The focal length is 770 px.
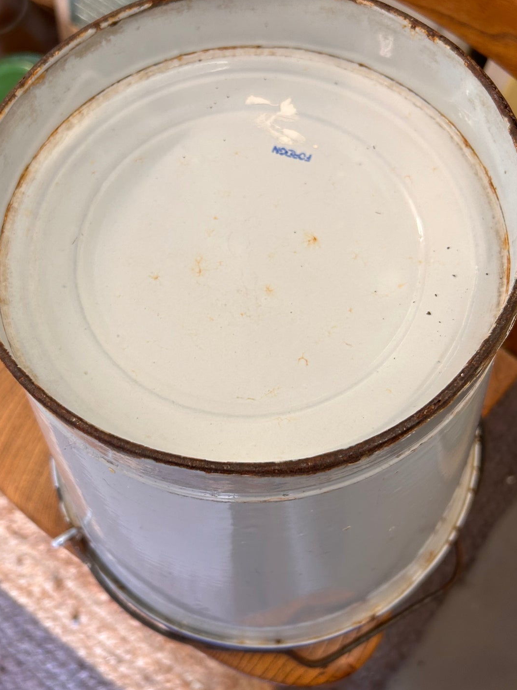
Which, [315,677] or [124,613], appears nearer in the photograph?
[315,677]

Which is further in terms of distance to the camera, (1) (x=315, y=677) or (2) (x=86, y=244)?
(1) (x=315, y=677)

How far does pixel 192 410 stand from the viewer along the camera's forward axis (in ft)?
1.48

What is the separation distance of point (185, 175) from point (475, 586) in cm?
83

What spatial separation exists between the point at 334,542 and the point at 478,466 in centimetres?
30

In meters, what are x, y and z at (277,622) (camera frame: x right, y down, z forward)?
(0.02, 0.22, 0.64)

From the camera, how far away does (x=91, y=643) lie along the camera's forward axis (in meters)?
1.11

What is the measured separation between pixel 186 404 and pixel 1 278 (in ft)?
0.46

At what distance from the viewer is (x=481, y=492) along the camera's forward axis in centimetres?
114

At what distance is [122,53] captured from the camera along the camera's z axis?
515 millimetres

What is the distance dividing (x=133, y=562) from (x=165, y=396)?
0.20m

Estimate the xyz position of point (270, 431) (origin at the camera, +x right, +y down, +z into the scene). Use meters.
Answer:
(0.01, 0.05, 0.44)

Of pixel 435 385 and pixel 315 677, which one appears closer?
pixel 435 385

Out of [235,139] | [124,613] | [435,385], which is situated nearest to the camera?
[435,385]

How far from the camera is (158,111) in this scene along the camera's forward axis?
21.2 inches

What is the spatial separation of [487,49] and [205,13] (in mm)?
207

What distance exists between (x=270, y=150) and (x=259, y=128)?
0.07ft

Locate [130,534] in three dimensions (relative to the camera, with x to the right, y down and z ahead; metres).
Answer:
(-0.08, 0.12, 0.51)

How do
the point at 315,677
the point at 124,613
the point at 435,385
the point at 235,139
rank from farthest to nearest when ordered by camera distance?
the point at 124,613, the point at 315,677, the point at 235,139, the point at 435,385

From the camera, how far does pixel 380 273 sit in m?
0.48

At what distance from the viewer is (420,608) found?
3.66ft

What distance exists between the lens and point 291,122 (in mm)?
535

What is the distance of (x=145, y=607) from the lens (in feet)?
2.26
